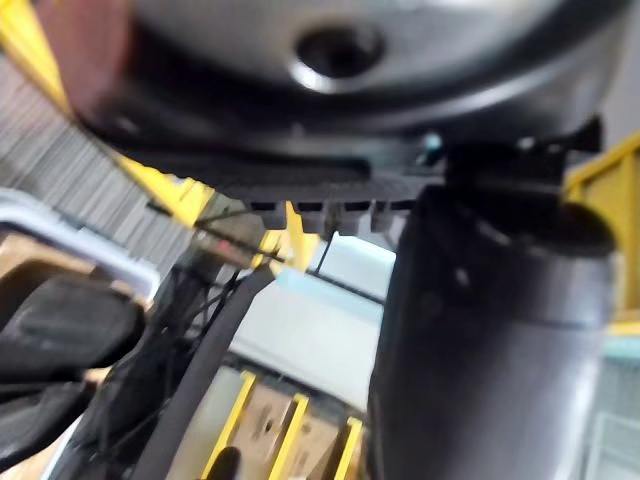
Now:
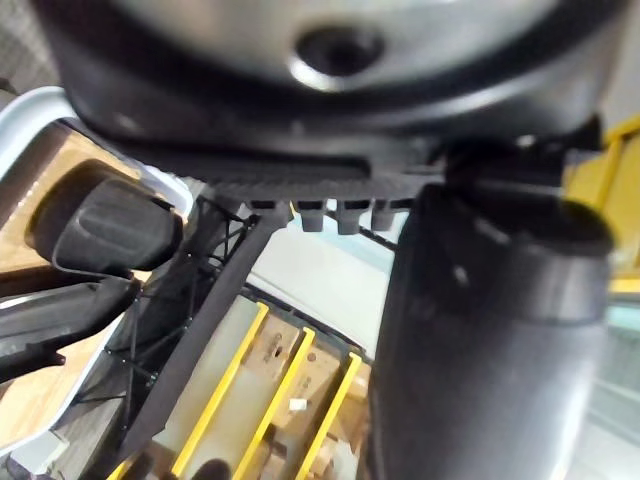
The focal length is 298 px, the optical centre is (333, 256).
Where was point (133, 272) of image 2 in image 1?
[86, 372]
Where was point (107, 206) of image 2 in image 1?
[52, 305]
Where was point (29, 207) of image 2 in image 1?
out of view
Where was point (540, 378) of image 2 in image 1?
moved
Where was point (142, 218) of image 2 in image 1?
[97, 311]
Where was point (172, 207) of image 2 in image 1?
[131, 296]
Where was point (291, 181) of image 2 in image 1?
on the gripper
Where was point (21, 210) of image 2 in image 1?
out of view
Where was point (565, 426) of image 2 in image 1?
moved
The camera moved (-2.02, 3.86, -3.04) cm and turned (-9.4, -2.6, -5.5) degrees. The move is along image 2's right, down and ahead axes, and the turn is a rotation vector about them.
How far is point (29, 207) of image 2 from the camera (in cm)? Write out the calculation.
Same point in image 1: out of view, so can't triangulate
Estimated depth ≈ 34.8 cm
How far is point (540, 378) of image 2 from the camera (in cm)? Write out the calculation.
Same point in image 1: it moved, so can't triangulate
Estimated depth ≈ 4.6 cm
